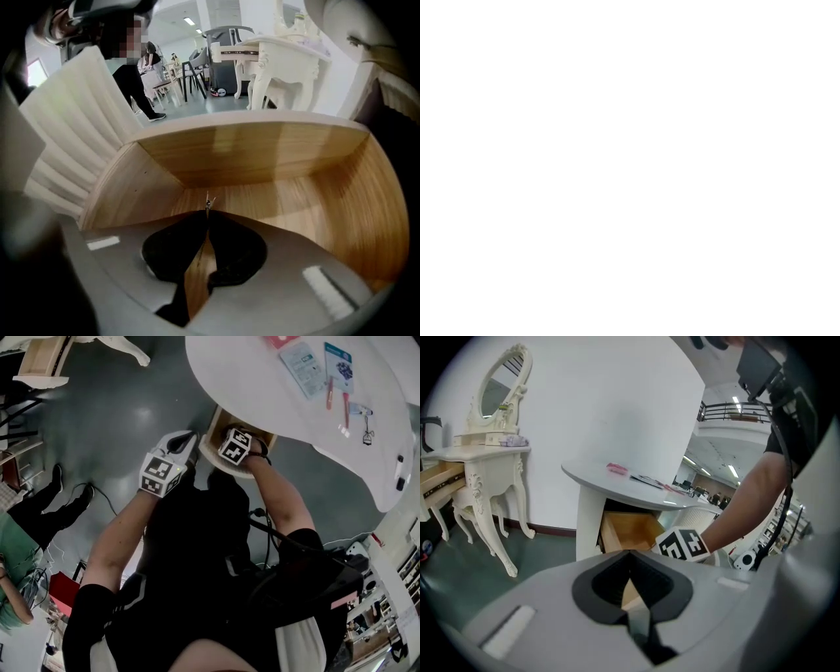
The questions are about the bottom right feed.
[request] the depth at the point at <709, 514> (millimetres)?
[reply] approx. 650 millimetres
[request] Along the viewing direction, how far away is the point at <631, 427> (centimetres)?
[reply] approx. 60.6 centimetres
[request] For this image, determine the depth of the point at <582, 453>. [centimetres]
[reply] approx. 59.3 centimetres
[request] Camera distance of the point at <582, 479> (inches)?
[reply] approx. 7.5 inches
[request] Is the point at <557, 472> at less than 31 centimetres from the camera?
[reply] no
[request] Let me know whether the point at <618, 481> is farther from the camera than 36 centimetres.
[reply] no
